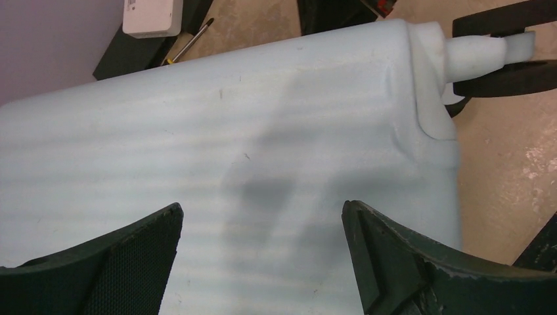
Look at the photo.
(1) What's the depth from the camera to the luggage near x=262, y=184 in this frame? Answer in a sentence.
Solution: The image puts the luggage near x=262, y=184 at a depth of 18.0cm.
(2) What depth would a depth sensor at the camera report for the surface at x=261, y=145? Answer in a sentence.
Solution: In this image, the depth of the surface at x=261, y=145 is roughly 17.7cm.
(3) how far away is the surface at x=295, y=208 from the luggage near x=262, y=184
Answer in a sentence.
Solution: From the luggage near x=262, y=184 to the surface at x=295, y=208 it is 2.6cm.
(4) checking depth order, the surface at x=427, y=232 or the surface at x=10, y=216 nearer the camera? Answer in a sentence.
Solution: In the depth comparison of the surface at x=427, y=232 and the surface at x=10, y=216, the closer one is the surface at x=427, y=232.
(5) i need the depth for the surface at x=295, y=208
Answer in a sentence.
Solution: From the viewpoint of this photo, the surface at x=295, y=208 is 17.5cm away.
